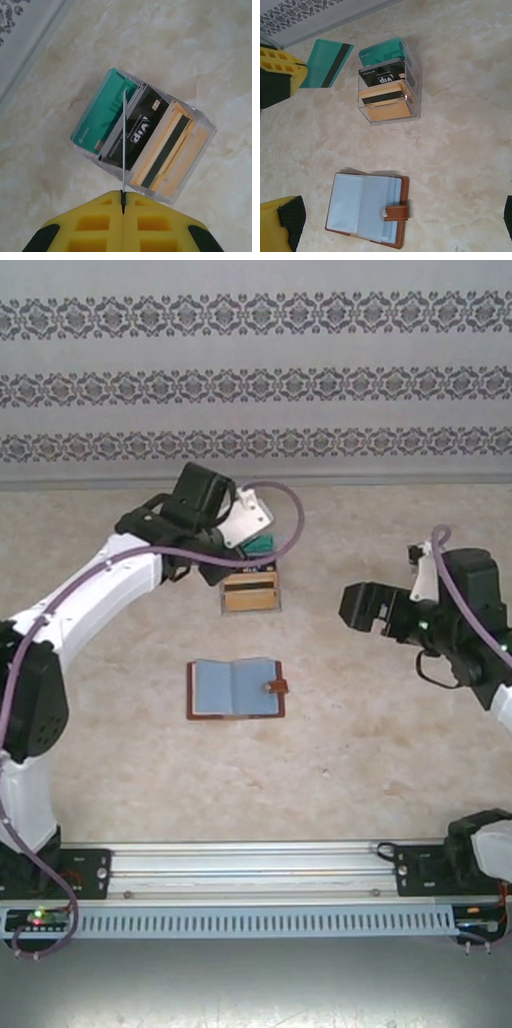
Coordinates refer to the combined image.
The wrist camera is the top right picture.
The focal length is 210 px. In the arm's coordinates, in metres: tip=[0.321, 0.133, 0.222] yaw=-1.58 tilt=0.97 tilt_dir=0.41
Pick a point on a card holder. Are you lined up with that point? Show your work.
Card holder: at (367, 210)
Spot straight below the gripper: (488, 211)
Error right in the image ~ -0.183 m
Error up in the image ~ 0.003 m
Image right, in the arm's axes = (cos(yaw), sin(yaw)) = (cos(-1.58), sin(-1.58)) = (-0.009, -1.000)
Image up, in the arm's axes = (-sin(yaw), cos(yaw)) = (1.000, -0.009)
Move = error right * image right + error up * image up = -0.183 * (-0.009, -1.000) + 0.003 * (1.000, -0.009) = (0.005, 0.183) m
New position = tip + move = (0.321, 0.133) + (0.005, 0.183) = (0.326, 0.316) m
Distance to move = sqrt(0.005**2 + 0.183**2) = 0.183 m
Lined up (within 0.02 m)? 0.183 >= 0.02, so no
